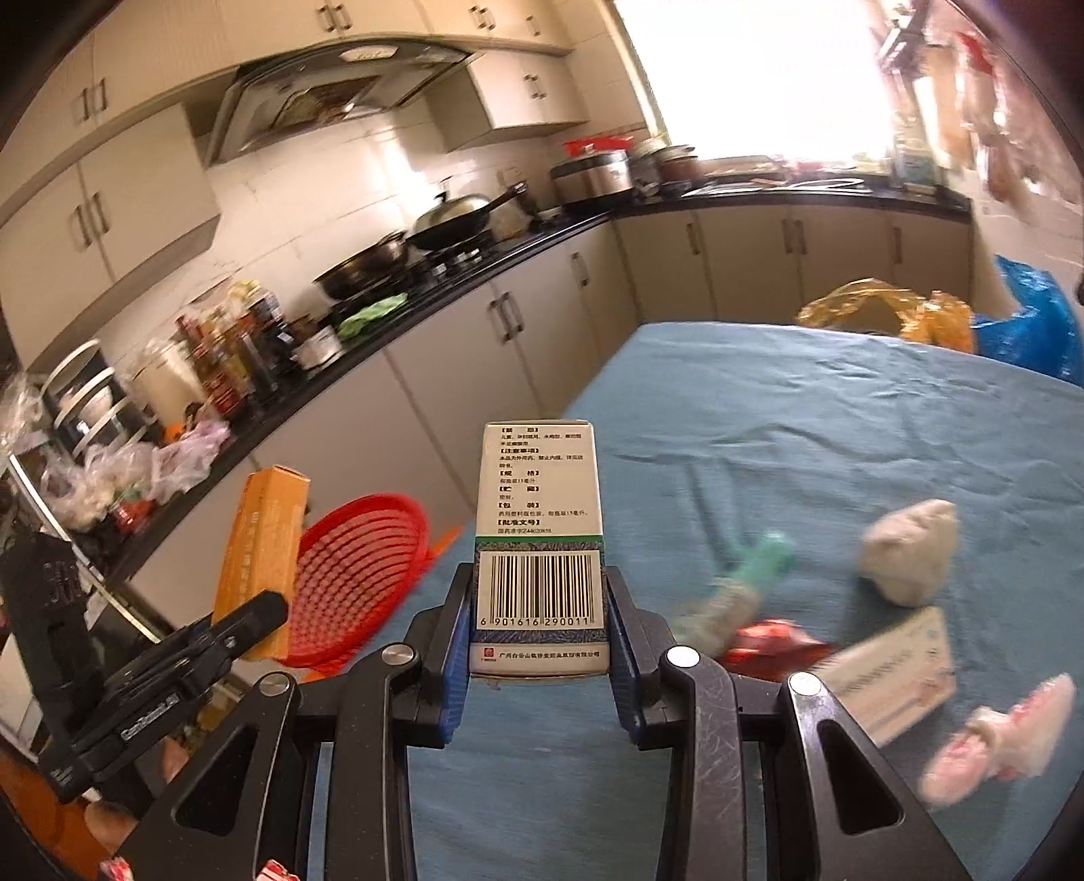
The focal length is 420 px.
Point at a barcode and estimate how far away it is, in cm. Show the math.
Location: (541, 589)
Edges: (478, 591), (601, 589)
Apparent size = √((601 - 478)² + (591 - 589)²) = 123 px
True size ≈ 3.1 cm
Distance = focal length · true size / apparent size = 420 · 3.1 / 123 = 10.6 cm
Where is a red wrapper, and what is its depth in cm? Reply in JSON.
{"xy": [772, 644], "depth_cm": 14.4}
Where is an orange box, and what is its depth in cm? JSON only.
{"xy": [260, 549], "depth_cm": 17.2}
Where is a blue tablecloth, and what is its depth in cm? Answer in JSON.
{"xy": [813, 433], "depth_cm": 29.0}
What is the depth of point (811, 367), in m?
0.36
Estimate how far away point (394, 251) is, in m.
0.99
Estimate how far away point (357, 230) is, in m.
1.23
